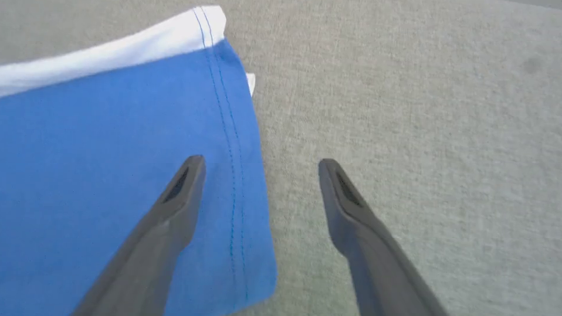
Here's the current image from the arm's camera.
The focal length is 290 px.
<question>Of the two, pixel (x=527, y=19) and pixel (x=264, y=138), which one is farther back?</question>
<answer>Pixel (x=527, y=19) lies farther out.</answer>
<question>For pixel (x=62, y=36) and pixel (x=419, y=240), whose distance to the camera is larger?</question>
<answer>Pixel (x=62, y=36) is deeper.</answer>
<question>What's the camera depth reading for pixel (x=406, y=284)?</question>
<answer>0.067 meters from the camera.</answer>
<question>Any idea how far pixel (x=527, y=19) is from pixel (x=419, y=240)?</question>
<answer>It's about 0.168 meters.</answer>
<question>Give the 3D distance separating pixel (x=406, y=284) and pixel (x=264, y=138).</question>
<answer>0.099 meters or so.</answer>
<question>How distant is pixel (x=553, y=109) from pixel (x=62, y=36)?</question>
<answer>Roughly 0.296 meters in a straight line.</answer>
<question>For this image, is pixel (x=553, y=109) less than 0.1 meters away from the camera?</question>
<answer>No.</answer>
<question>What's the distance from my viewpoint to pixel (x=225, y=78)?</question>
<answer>Maybe 0.151 meters.</answer>
